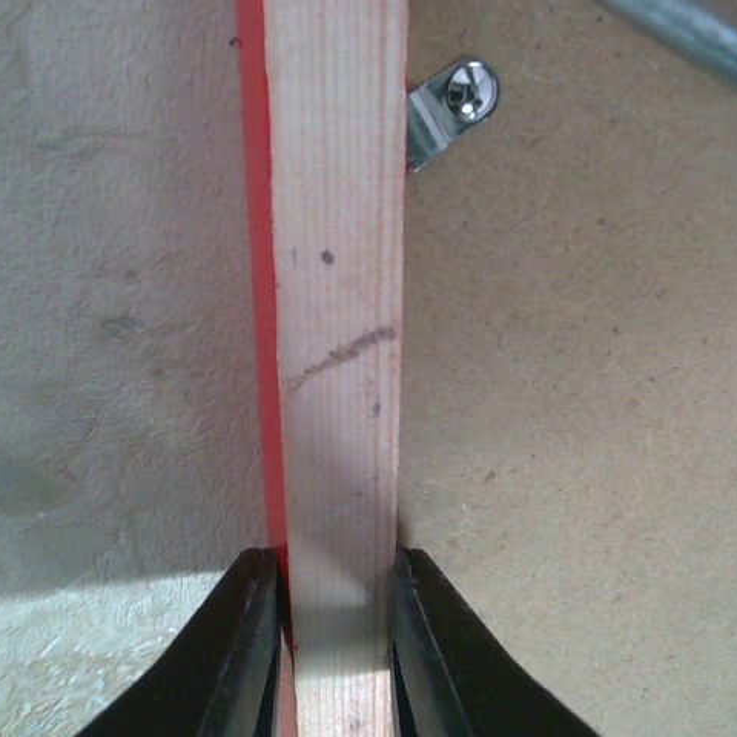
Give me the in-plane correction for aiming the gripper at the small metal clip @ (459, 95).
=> Move 1.5 cm right and 7.0 cm up.
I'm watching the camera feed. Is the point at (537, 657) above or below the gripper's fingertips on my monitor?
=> The point at (537, 657) appears below the gripper's fingertips in the picture.
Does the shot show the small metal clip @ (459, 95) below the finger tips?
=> No.
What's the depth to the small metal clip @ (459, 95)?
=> 7.4 cm.
